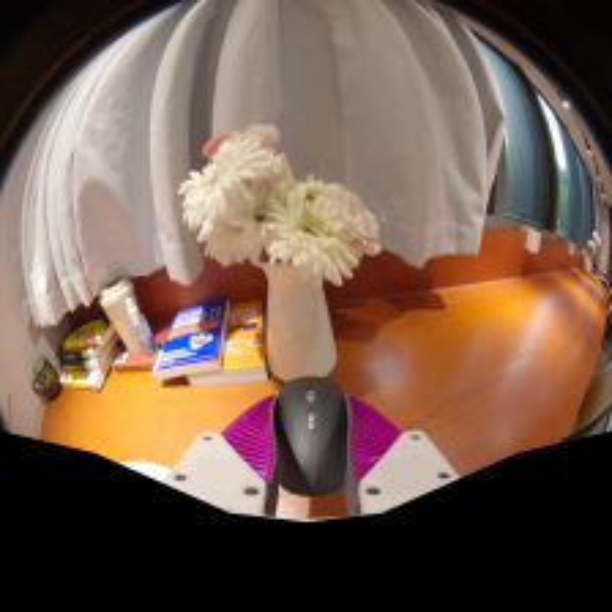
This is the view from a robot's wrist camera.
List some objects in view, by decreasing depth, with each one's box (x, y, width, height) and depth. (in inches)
blue book: [153, 298, 77, 82]; 17.0 in
yellow book: [189, 301, 79, 84]; 15.9 in
white bottle: [126, 298, 30, 57]; 15.8 in
white vase: [262, 265, 74, 117]; 14.1 in
pink flower: [202, 134, 28, 27]; 9.3 in
white flower: [265, 183, 96, 101]; 9.1 in

